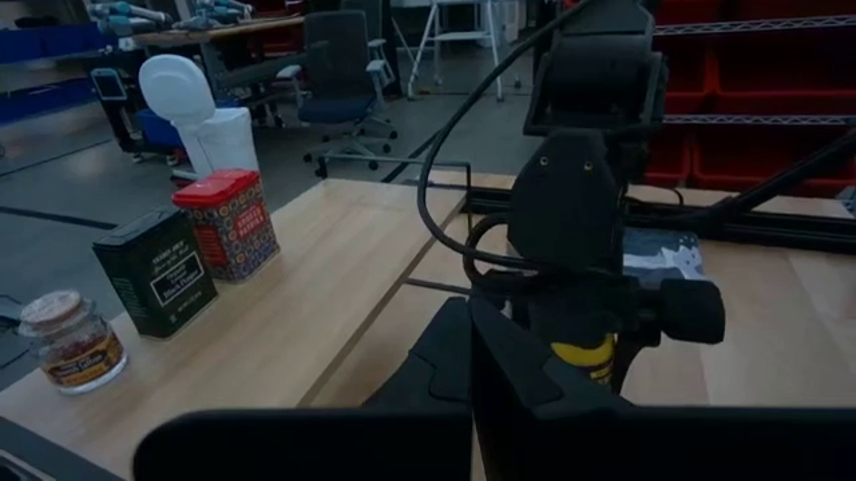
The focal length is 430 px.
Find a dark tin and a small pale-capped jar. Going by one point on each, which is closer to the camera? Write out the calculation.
Dark tin: pixel (153, 271), depth ≈ 29.7 cm
Small pale-capped jar: pixel (74, 340), depth ≈ 26.5 cm
Compare the depths: 26.5 < 29.7
Answer: small pale-capped jar
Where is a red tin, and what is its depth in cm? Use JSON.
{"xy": [229, 219], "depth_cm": 35.2}
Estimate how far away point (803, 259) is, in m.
0.579
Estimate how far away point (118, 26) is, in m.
3.078
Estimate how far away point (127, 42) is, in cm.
304.1
